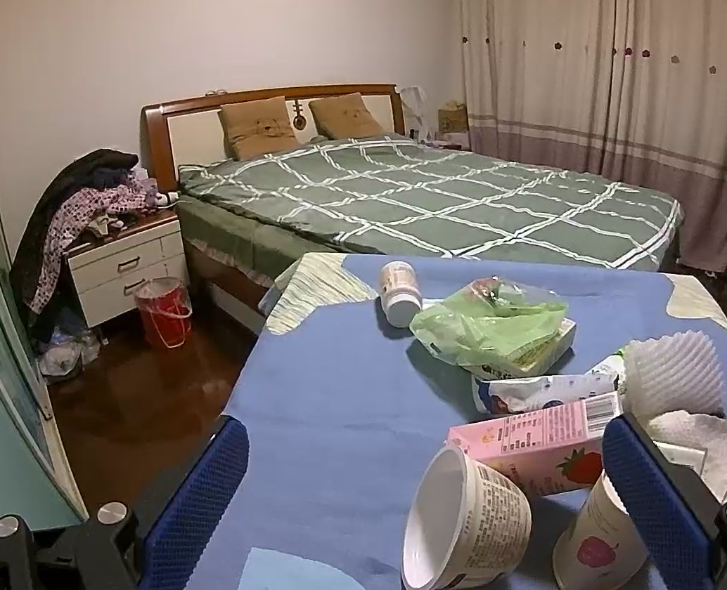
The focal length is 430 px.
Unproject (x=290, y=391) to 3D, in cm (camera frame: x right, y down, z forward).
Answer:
(-7.3, 9.3, 41.2)

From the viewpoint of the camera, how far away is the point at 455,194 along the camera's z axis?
179.6 cm

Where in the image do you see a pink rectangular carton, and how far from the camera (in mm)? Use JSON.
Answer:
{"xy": [534, 447], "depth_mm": 239}

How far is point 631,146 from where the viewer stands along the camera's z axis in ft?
8.321

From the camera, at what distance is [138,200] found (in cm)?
182.1

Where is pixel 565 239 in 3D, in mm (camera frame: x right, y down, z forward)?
(637, -179, 1260)

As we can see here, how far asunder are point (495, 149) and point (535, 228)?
89.73 inches

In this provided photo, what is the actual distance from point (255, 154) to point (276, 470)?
218.4cm

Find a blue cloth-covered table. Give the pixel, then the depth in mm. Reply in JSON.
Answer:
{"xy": [318, 423], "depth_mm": 372}

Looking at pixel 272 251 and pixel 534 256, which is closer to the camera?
pixel 534 256

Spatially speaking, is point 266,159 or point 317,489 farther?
point 266,159

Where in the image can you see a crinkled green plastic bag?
(485,324)

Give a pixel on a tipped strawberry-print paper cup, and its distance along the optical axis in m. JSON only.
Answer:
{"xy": [599, 550], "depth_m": 0.183}

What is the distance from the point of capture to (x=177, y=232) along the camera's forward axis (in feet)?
6.363

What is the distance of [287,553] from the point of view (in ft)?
0.835

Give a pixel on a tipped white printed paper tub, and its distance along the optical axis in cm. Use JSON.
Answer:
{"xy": [464, 531], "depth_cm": 18.7}

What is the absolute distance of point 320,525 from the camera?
27.6 centimetres

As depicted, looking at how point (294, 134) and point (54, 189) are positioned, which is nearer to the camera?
point (54, 189)

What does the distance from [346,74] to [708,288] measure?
9.586ft

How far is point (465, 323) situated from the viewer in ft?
1.379

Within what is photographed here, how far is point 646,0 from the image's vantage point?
202.1 cm

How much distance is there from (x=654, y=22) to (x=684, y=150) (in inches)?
38.37
